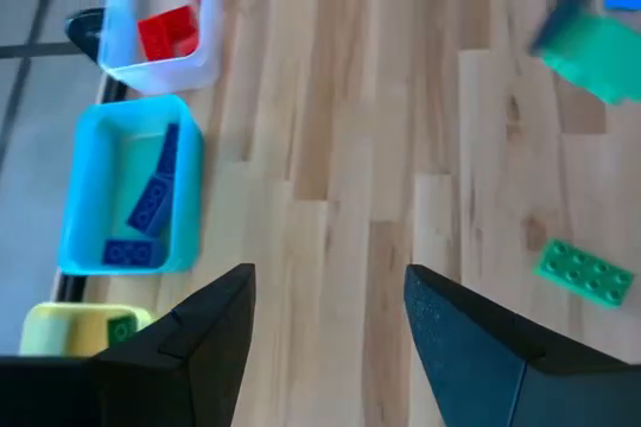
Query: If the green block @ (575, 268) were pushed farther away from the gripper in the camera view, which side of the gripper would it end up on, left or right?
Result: right
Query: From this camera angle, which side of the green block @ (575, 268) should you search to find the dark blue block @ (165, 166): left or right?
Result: left
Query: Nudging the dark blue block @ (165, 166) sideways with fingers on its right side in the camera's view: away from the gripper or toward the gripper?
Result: away from the gripper
